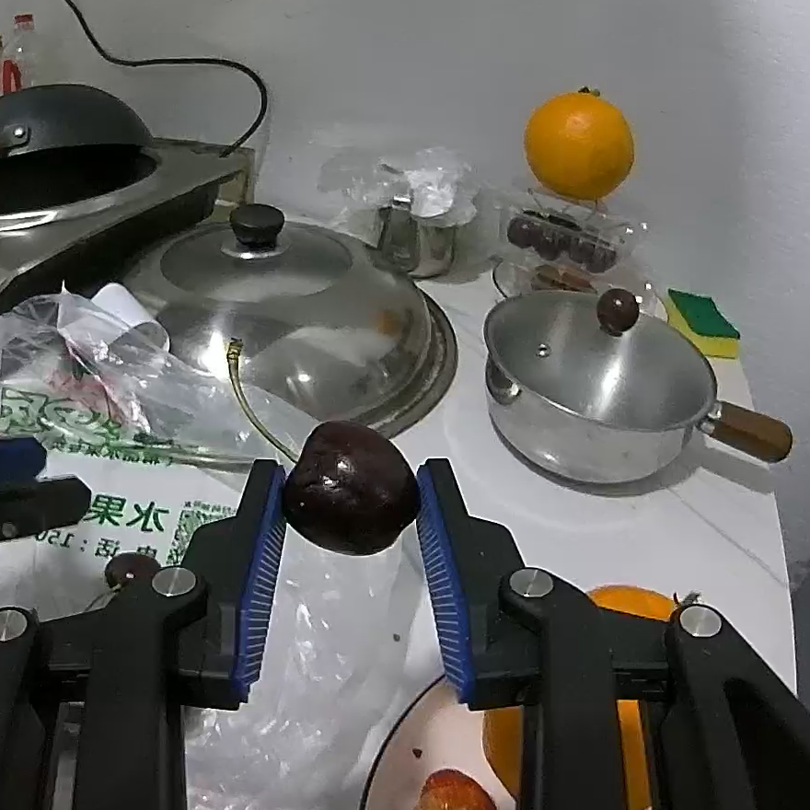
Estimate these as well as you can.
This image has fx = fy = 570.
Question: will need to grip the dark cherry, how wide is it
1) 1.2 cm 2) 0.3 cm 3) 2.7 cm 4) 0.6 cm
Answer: 3) 2.7 cm

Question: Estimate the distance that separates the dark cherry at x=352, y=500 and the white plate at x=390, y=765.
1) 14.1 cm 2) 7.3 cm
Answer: 1) 14.1 cm

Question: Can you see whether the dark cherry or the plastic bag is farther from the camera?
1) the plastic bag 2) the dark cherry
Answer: 1) the plastic bag

